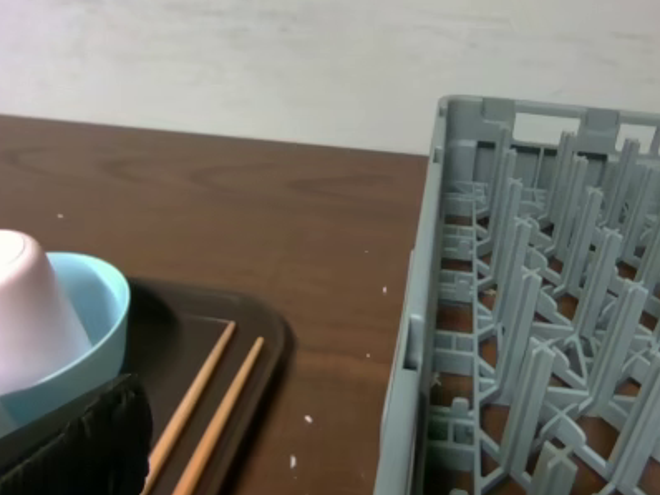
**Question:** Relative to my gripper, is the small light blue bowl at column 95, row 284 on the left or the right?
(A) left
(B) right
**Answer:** (A)

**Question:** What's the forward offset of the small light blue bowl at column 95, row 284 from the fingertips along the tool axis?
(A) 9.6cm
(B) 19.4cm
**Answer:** (B)

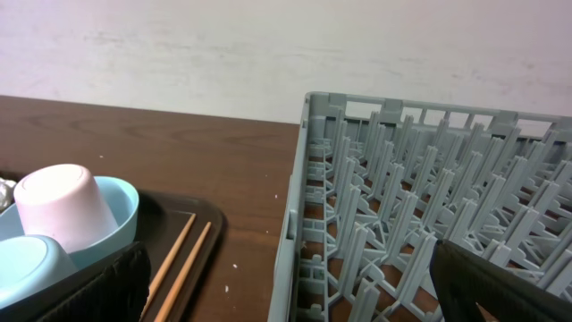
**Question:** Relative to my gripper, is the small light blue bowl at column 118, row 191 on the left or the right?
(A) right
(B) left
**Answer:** (B)

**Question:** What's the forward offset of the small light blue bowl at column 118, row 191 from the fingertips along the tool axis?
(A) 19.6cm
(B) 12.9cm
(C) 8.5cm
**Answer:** (A)

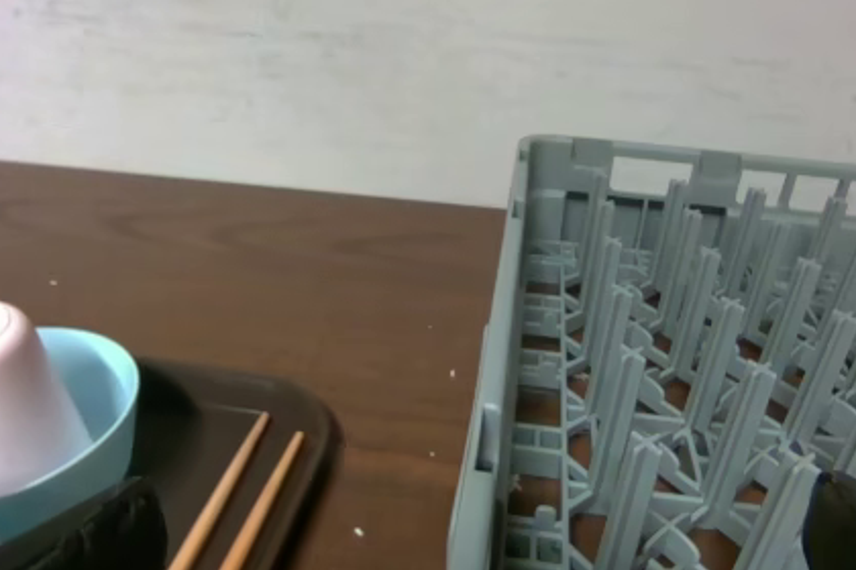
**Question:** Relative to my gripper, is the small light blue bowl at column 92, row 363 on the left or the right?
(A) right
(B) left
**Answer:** (B)

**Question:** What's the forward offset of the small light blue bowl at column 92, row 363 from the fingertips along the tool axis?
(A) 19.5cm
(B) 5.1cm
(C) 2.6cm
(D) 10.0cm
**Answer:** (A)

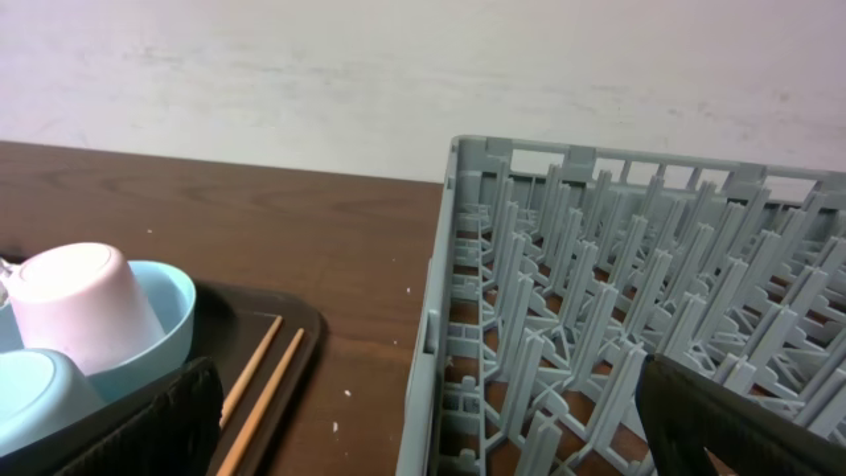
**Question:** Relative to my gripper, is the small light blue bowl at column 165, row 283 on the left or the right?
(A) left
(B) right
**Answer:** (A)

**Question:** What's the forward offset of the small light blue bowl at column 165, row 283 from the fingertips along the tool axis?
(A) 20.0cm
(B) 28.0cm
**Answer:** (A)

